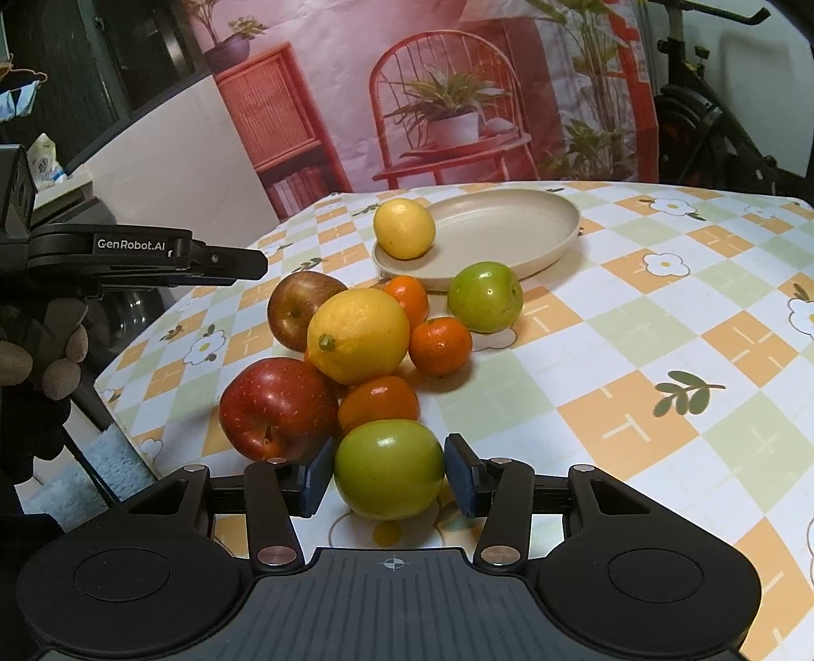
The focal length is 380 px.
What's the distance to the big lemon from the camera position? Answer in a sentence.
The big lemon sits 18.7 cm from the camera.

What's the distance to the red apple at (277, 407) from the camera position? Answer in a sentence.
The red apple at (277, 407) sits 18.2 cm from the camera.

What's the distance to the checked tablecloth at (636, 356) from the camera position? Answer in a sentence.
The checked tablecloth sits 18.5 cm from the camera.

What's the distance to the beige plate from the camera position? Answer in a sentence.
The beige plate sits 35.4 cm from the camera.

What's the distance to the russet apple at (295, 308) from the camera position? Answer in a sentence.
The russet apple at (295, 308) sits 25.9 cm from the camera.

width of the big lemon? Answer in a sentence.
To fit around the big lemon, the fingers should spread 5.1 cm.

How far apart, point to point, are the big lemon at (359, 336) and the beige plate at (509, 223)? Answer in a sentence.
From the big lemon to the beige plate it is 24.8 cm.

